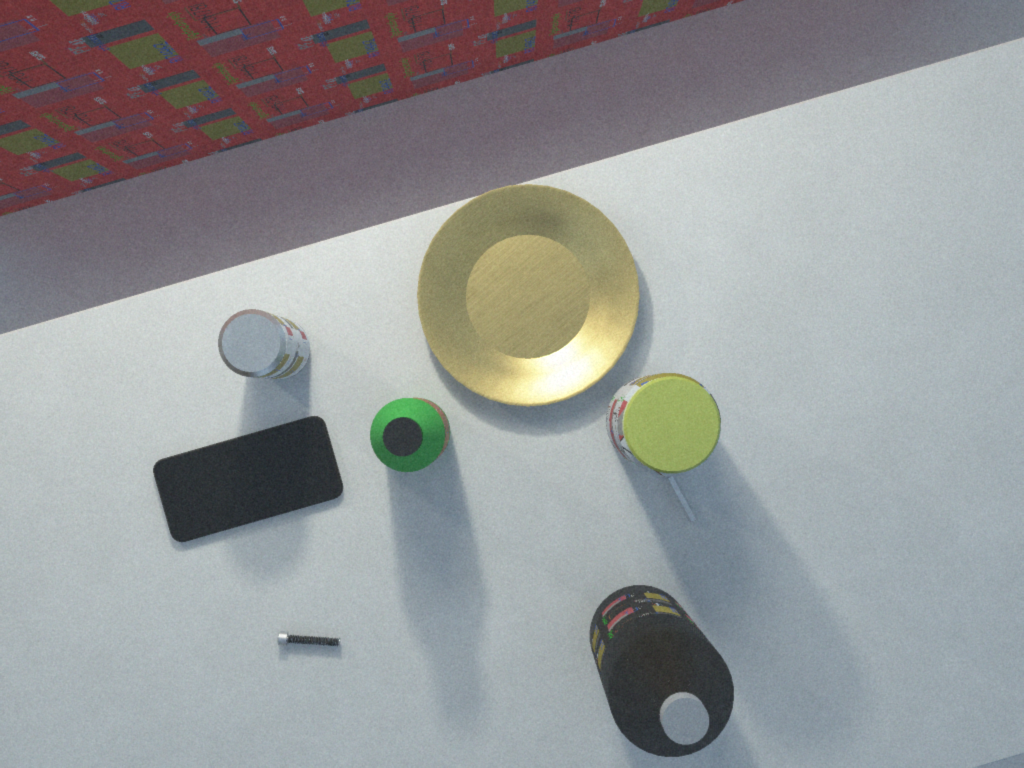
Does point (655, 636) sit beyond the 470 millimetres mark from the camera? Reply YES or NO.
YES

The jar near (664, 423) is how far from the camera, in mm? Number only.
1027

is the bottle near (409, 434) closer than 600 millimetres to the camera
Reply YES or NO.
NO

